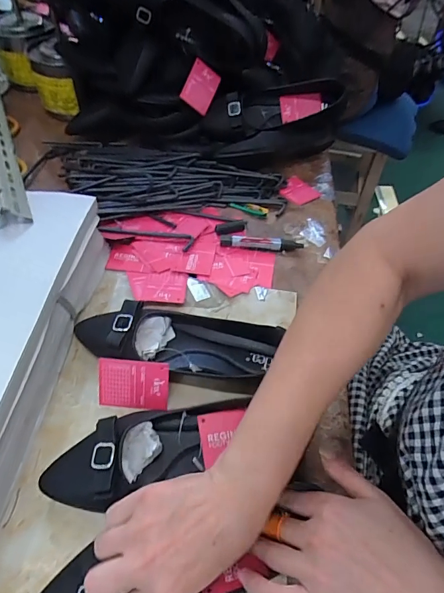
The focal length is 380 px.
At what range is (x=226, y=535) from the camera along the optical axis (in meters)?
0.267

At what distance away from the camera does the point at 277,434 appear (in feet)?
0.952

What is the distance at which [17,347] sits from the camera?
390 mm

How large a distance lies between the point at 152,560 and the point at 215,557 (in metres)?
0.043

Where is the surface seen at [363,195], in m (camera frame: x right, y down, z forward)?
(0.517, -0.369, 1.389)

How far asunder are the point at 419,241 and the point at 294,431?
0.171m

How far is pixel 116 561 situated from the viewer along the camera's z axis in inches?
10.46

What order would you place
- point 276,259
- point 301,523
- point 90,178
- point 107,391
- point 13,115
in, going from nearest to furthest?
point 301,523, point 107,391, point 276,259, point 90,178, point 13,115

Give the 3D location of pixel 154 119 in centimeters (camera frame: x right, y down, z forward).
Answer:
(-11.8, -31.0, 66.8)

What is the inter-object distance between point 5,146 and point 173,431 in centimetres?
47.4

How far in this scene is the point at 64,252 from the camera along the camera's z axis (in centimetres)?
43.5

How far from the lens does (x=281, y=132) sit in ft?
2.158

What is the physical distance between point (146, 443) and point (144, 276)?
0.226m

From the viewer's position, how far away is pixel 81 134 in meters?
0.695

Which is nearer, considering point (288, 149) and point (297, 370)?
point (297, 370)

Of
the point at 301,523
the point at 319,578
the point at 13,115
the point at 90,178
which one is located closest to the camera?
the point at 319,578

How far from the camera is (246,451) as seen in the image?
28.9 cm

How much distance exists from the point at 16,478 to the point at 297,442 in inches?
10.67

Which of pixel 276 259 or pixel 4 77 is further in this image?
pixel 4 77

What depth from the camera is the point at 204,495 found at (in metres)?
0.279

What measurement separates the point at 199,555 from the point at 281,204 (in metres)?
0.508

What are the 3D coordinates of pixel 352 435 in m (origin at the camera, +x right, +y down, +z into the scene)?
(0.144, 0.153, 0.420)

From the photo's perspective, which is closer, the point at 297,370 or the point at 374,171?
the point at 297,370
